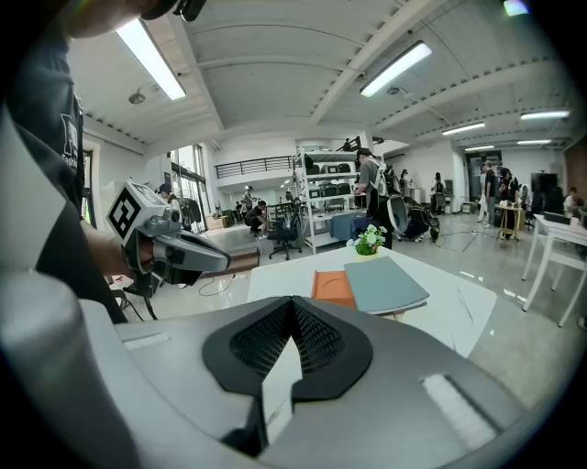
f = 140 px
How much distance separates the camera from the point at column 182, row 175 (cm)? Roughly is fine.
408 cm
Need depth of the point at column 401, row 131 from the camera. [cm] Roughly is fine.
303 cm
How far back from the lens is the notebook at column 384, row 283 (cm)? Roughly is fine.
28 cm
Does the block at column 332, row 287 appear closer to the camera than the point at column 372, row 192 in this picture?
yes
